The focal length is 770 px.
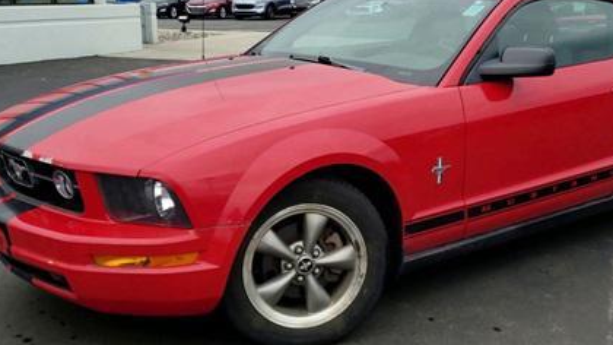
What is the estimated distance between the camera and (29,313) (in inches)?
145

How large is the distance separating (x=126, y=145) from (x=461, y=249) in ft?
5.42

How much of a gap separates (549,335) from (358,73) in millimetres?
1477

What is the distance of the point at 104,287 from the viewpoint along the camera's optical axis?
2862mm

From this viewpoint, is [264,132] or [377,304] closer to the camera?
[264,132]

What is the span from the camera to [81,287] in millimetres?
2889

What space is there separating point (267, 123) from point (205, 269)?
626 millimetres

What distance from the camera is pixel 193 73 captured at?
384 centimetres

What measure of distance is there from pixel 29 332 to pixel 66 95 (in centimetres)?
109

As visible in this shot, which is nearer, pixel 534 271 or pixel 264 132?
pixel 264 132

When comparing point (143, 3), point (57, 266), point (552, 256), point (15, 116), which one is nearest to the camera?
point (57, 266)

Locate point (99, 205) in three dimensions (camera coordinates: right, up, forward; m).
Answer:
(-0.76, -0.12, 2.89)

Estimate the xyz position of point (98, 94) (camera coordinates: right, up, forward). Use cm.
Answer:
(-95, 36, 361)

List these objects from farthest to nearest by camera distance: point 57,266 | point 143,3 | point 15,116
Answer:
point 143,3 > point 15,116 > point 57,266

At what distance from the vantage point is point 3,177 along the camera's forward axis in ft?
11.4

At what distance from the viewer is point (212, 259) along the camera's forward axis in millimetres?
2860

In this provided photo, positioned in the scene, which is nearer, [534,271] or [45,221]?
[45,221]

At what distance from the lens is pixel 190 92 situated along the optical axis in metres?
3.45

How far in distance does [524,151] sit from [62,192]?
2.15 metres

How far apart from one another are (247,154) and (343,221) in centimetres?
53

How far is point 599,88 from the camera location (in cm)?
407

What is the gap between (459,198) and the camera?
3.55 metres

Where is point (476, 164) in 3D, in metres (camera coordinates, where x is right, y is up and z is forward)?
(0.80, 0.04, 3.58)
